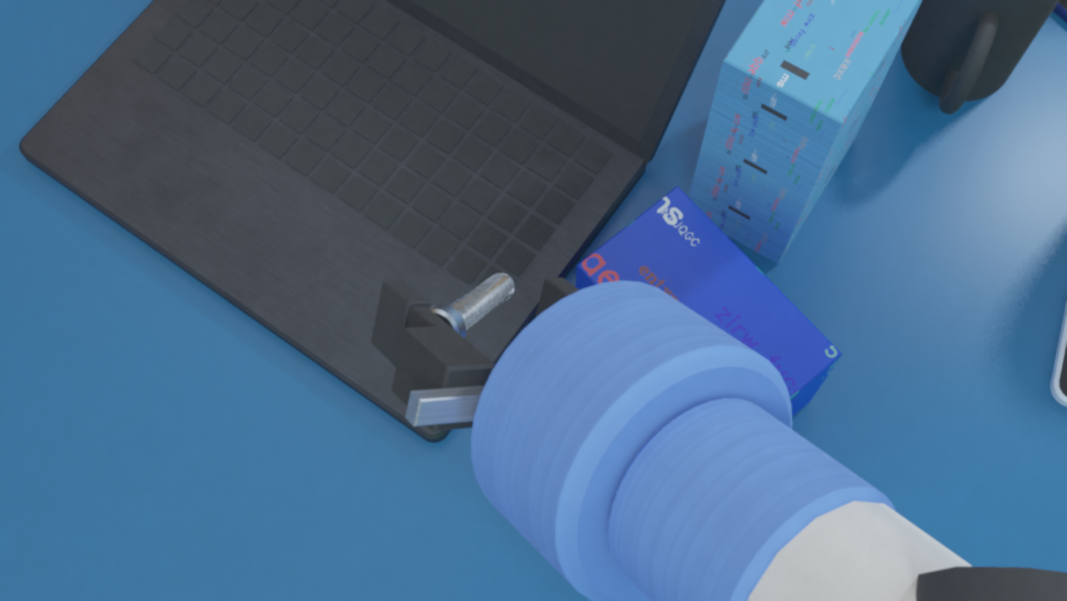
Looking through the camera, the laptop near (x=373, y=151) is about 738mm away.
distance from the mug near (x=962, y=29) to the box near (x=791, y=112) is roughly 173mm
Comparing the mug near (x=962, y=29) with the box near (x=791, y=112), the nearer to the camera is the box.
